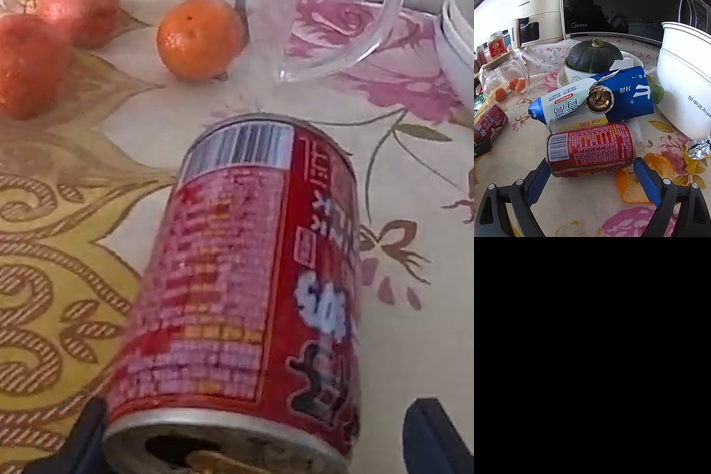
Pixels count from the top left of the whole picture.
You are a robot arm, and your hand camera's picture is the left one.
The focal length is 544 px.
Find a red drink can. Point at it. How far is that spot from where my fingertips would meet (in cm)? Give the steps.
Where the fingertips would meet: at (261, 414), depth ≈ 13.1 cm
Red drink can: at (249, 310), depth ≈ 9.4 cm
Ahead = object depth - fingertip depth = 9.4 - 13.1 = -3.7 cm
Right of the fingertips ≈ -0.2 cm
Down from the fingertips ≈ -2.8 cm
Distance = sqrt(ahead^2 + right^2 + down^2) = sqrt((-3.7)^2 + (-0.2)^2 + (-2.8)^2) = 4.6 cm
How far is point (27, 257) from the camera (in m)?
0.149
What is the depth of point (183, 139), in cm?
19.9
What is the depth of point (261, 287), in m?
0.097
